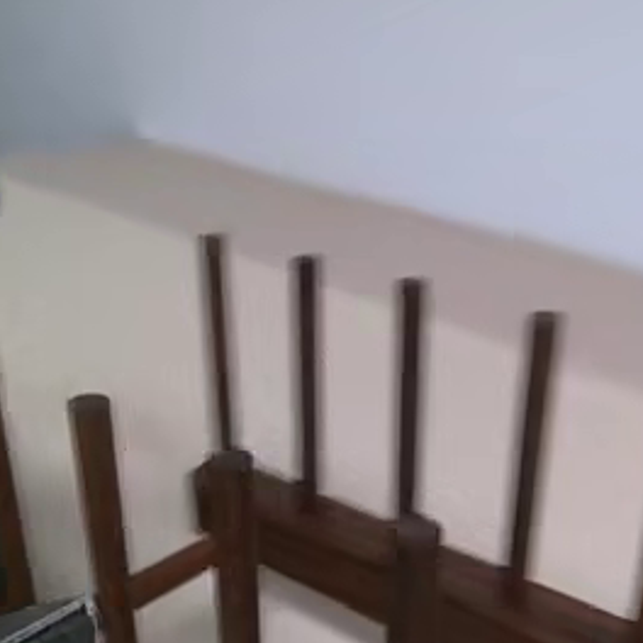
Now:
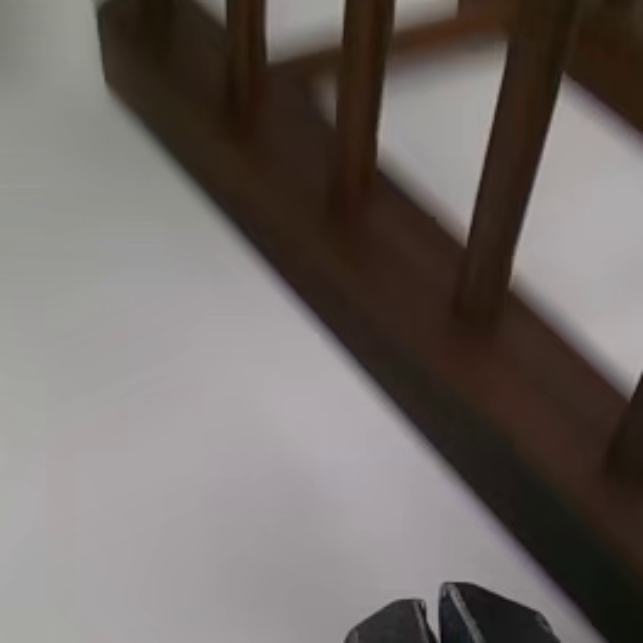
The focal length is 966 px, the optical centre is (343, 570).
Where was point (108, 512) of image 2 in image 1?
out of view
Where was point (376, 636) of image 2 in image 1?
on the gripper
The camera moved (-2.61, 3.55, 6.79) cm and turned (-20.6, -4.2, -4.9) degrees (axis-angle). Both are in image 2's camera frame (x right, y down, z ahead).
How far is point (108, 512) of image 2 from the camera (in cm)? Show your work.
Same point in image 1: out of view, so can't triangulate
Depth ≈ 16.0 cm
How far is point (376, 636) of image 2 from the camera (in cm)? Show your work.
Same point in image 1: it moves with the camera, so can't triangulate
Depth ≈ 8.5 cm
